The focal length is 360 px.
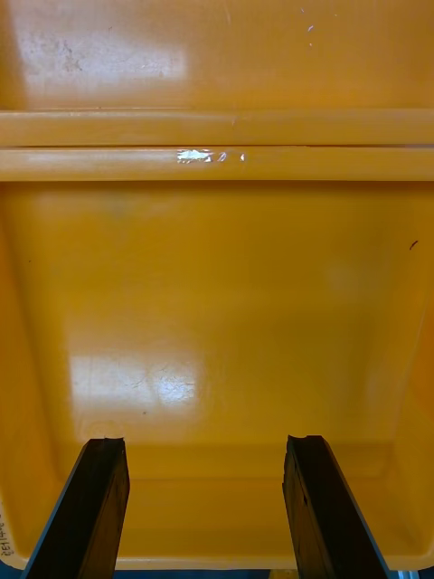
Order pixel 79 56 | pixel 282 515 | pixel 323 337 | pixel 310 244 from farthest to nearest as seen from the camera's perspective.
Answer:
pixel 282 515, pixel 323 337, pixel 310 244, pixel 79 56

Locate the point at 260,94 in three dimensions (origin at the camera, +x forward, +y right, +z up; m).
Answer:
(0.212, 0.031, 0.112)

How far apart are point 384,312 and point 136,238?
7.43 inches

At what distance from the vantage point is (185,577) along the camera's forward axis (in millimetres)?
294

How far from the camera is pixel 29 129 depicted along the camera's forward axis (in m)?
0.16

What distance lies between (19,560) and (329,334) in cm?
29.0

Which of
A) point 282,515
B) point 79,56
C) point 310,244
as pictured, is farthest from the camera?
point 282,515

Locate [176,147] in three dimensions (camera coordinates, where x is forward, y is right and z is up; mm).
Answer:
(163, -15, 61)

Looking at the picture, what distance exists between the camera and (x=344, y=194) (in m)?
0.23

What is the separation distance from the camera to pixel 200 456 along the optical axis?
31.1 centimetres

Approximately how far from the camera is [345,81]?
0.21 m

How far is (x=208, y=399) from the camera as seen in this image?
0.951 ft

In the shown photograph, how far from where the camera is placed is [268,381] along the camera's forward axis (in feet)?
0.93

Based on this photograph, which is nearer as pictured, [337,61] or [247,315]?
[337,61]

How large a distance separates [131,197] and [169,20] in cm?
10.3

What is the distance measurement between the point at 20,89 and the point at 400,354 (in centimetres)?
32.1

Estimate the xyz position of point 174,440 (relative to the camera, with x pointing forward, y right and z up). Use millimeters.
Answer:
(305, -29, -137)

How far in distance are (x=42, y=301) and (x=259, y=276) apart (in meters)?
0.16

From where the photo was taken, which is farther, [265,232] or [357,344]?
[357,344]

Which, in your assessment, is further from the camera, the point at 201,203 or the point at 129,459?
the point at 129,459

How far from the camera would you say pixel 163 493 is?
0.31m

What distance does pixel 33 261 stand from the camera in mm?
248

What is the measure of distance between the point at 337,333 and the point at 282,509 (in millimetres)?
162
